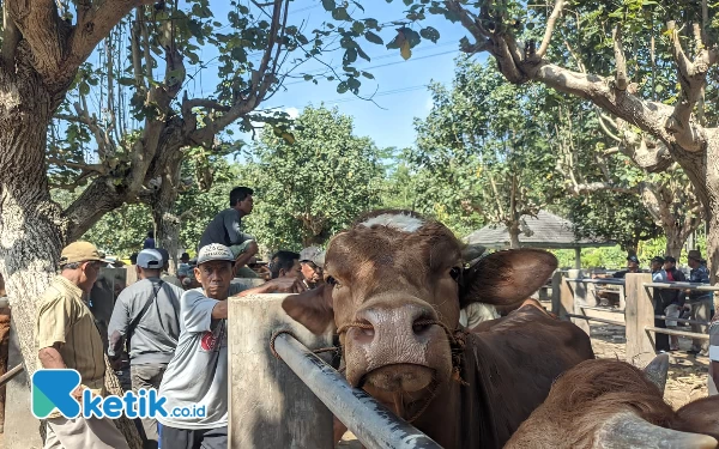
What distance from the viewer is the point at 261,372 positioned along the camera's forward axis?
247cm

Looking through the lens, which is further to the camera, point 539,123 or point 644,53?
point 539,123

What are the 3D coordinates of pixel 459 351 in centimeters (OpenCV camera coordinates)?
(40, 50, 241)

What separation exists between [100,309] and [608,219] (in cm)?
2370

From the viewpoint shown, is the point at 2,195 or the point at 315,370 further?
the point at 2,195

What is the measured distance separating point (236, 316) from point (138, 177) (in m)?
4.66

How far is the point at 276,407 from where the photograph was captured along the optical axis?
2.45 m

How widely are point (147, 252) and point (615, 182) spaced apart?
58.4 feet

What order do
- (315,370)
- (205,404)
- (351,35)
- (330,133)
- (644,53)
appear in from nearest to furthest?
1. (315,370)
2. (205,404)
3. (351,35)
4. (644,53)
5. (330,133)

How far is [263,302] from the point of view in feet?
8.25

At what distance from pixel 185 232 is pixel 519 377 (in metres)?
32.0

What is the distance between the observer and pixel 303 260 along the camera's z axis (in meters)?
7.55

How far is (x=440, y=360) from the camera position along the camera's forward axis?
201cm

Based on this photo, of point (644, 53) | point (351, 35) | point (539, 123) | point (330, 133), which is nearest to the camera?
point (351, 35)

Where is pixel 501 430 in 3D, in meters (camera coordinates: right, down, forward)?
(0.65, 0.94, 2.77)

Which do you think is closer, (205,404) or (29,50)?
(205,404)

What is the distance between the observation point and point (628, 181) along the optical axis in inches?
723

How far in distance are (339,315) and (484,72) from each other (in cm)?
1953

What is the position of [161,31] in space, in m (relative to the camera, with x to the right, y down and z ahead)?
(-2.42, -2.35, 7.42)

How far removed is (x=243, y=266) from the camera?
25.9 ft

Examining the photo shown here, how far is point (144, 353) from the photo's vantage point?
576 centimetres

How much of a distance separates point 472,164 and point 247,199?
14631 millimetres

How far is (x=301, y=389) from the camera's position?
2482 millimetres
